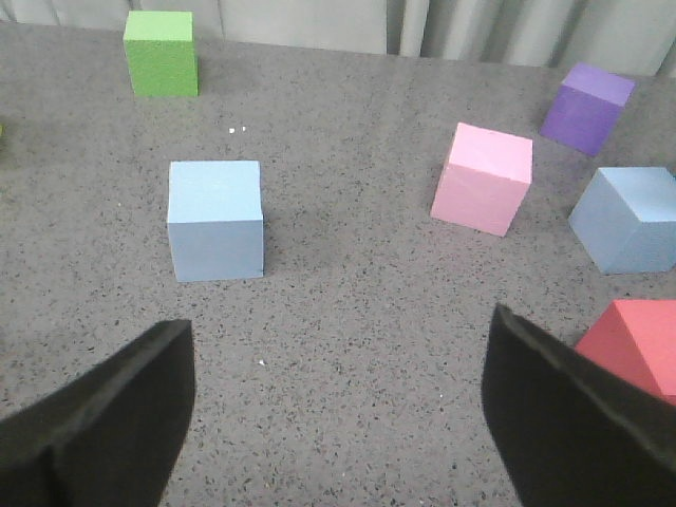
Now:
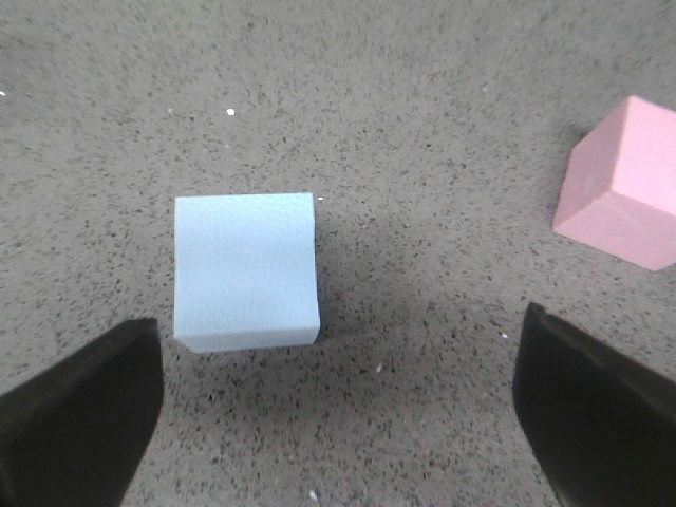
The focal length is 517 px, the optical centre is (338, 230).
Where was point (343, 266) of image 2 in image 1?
[285, 235]
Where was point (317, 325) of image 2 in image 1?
[261, 218]
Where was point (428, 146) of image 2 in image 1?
[342, 174]
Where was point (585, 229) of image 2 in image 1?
[447, 205]
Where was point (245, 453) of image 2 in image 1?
[211, 339]
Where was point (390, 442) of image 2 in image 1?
[319, 332]
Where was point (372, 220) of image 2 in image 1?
[304, 211]
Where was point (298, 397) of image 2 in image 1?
[251, 307]
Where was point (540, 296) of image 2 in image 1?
[424, 251]
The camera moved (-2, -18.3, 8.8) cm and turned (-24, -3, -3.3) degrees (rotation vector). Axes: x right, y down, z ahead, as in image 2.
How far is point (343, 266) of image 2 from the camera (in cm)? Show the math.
Same point in image 1: (285, 235)
Lens distortion: small
Without the rotation = (285, 235) rotated by (24, 3, 3.3) degrees = (316, 4)
Shift in y = 4 - 266 = -262 px
Pixels from centre = 4 - 230 = -226 px
Depth = (focal length · move down - pixels from centre · move ahead) / shift = (517 · (-18.3) - (-226) · 8.8) / (-262) = (-9461.1 - (-1988.8)) / (-262) = -7472.3 / (-262) = 28.5 cm
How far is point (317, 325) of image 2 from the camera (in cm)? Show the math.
Same point in image 1: (261, 218)
Lens distortion: small
Without the rotation = (261, 218) rotated by (24, 3, 3.3) degrees = (290, -18)
Shift in y = -18 - 325 = -343 px
Pixels from centre = -18 - 230 = -248 px
Depth = (focal length · move down - pixels from centre · move ahead) / shift = (517 · (-18.3) - (-248) · 8.8) / (-343) = (-9461.1 - (-2182.4)) / (-343) = -7278.7 / (-343) = 21.2 cm
